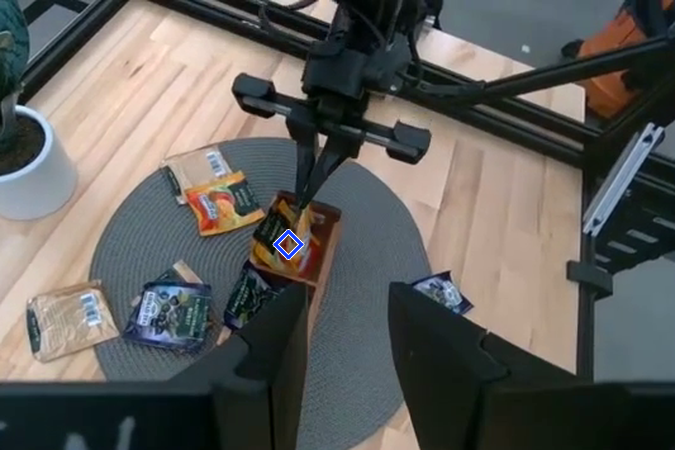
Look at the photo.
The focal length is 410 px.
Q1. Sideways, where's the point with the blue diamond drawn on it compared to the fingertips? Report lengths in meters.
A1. 0.036 meters to the left.

